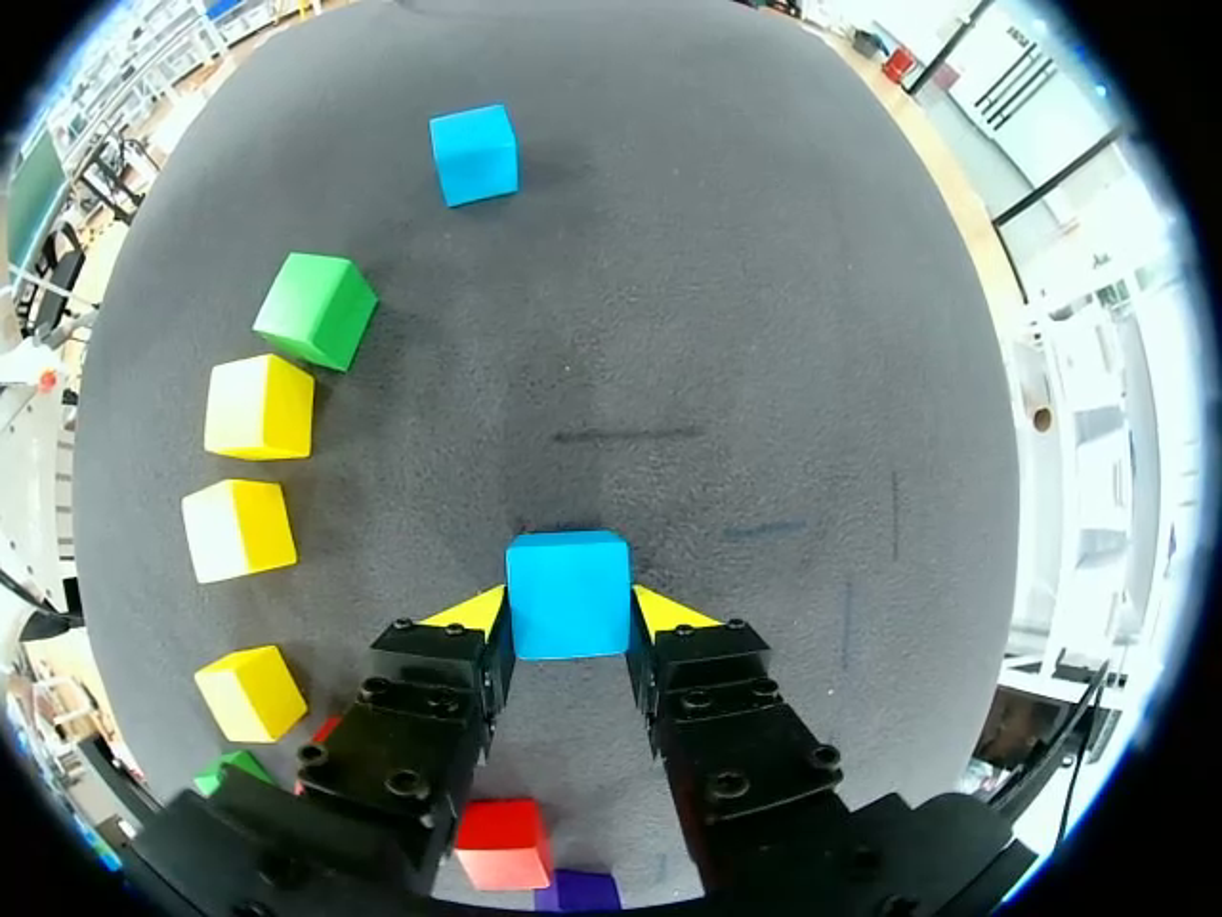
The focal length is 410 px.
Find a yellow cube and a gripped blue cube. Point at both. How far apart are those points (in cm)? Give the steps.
Yellow cube: pixel (260, 400), depth ≈ 9.3 cm
Gripped blue cube: pixel (569, 577), depth ≈ 9.5 cm
Difference across the image ≈ 10.6 cm
Depth difference = 9.5 - 9.3 = 0.2 cm
Straight-line distance = √(difference across the image² + depth difference²) = √(10.6² + 0.2²) = 10.6 cm
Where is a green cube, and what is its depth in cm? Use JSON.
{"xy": [319, 300], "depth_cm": 10.0}
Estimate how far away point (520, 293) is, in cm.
13.6
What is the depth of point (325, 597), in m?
0.115
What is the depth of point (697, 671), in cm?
7.0
